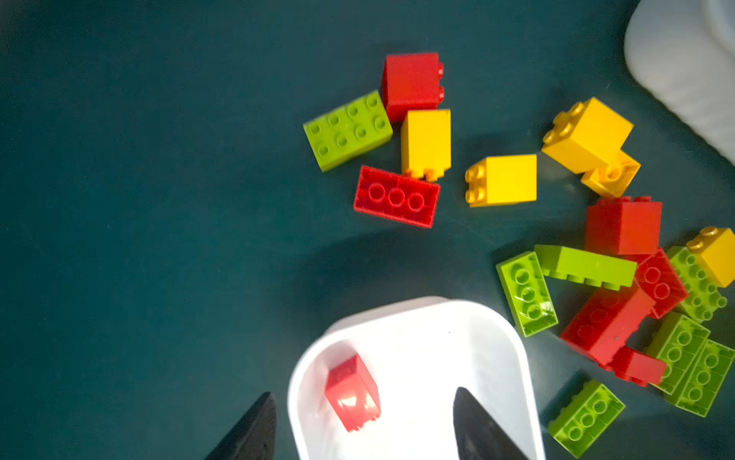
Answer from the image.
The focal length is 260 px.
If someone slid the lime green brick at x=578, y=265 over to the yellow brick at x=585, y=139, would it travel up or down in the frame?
up

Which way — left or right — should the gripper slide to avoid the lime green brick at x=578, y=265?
left

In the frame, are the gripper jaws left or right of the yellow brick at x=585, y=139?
left

